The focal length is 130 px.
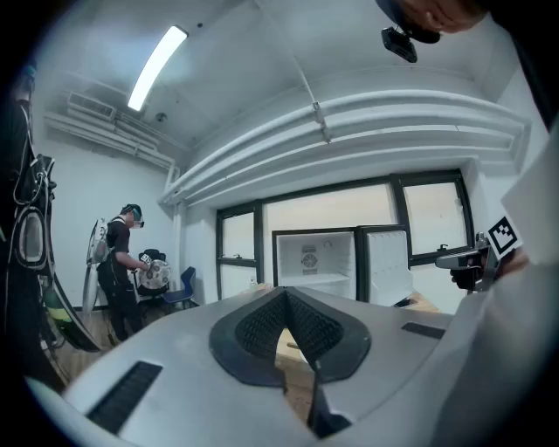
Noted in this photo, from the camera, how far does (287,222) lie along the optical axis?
1646mm

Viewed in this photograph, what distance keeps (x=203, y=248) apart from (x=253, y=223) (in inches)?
37.71

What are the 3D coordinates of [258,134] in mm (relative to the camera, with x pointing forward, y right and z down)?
(901, -180, -682)

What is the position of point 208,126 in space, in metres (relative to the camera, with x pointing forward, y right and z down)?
(1.831, -1.298, -1.707)

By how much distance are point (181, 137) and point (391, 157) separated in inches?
128.98

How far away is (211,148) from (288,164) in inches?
60.26

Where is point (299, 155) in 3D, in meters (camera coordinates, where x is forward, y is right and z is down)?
(1.228, 0.167, -0.672)

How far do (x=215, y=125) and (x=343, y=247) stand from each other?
264.2 cm

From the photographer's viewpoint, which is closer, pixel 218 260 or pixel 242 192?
pixel 242 192

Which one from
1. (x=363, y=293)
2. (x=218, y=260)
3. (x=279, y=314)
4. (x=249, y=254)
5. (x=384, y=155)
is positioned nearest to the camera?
(x=279, y=314)

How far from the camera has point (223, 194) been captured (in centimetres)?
178.9

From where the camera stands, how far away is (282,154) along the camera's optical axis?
1220 millimetres

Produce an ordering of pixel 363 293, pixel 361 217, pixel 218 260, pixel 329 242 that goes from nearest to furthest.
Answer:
pixel 363 293 < pixel 329 242 < pixel 361 217 < pixel 218 260

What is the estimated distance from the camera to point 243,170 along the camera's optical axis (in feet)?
4.753

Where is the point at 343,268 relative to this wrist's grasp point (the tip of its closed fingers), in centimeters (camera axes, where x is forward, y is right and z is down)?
(57.3, 33.7, 20.2)

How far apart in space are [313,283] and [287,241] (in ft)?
0.945

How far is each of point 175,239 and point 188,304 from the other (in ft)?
4.095

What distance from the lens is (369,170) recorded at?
108.4 cm

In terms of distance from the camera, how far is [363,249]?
54.1cm

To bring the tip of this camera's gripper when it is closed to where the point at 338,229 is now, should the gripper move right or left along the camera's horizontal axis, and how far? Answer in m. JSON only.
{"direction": "right", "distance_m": 0.261}

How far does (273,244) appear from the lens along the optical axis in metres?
0.597

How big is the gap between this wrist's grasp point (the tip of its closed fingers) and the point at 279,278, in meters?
0.511

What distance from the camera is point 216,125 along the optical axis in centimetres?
184.1

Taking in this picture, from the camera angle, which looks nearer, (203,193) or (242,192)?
(242,192)

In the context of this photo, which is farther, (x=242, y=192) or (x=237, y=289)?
(x=237, y=289)

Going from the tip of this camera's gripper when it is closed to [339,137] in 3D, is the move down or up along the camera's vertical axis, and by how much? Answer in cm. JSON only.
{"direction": "up", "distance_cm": 75.6}

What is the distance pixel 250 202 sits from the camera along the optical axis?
6.202 feet
